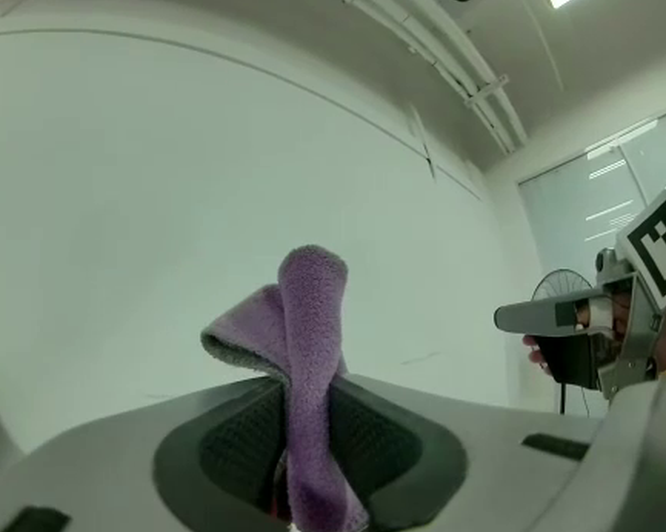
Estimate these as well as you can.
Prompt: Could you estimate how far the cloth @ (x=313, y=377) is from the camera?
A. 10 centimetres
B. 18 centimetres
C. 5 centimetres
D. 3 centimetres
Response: A

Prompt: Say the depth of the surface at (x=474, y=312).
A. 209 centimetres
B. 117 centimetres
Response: B

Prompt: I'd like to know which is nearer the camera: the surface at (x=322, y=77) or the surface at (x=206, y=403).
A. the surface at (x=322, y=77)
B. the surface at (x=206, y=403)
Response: B

